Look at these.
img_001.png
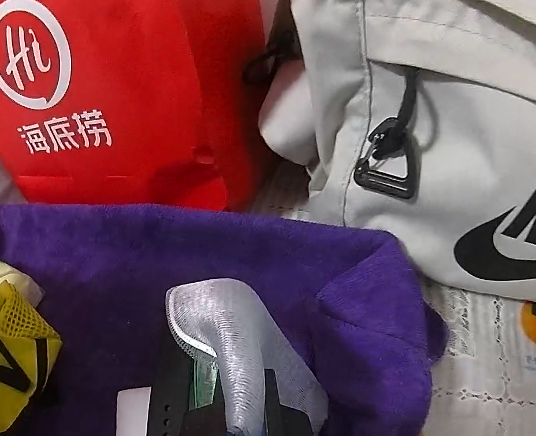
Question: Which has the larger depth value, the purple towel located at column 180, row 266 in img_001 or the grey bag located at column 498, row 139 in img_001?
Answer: purple towel

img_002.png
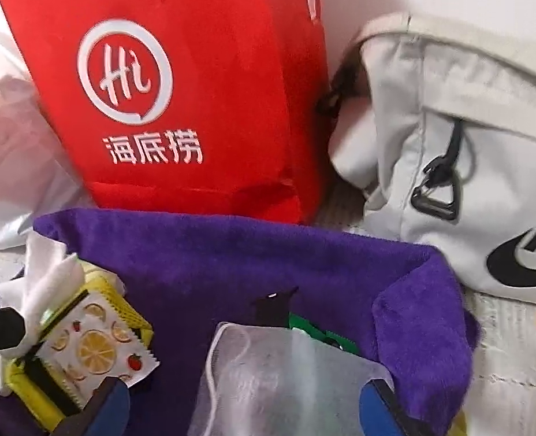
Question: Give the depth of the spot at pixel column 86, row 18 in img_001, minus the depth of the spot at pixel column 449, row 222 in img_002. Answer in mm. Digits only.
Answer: -55

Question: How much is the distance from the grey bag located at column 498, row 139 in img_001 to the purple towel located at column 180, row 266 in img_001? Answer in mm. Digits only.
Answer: 196

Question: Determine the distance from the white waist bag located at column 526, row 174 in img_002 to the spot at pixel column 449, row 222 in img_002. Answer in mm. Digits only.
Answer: 62

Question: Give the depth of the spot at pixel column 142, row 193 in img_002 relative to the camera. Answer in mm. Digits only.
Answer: 306

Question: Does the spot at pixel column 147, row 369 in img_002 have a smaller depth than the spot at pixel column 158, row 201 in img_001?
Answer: yes

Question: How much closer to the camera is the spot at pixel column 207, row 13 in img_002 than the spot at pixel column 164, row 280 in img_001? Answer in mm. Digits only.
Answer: 33

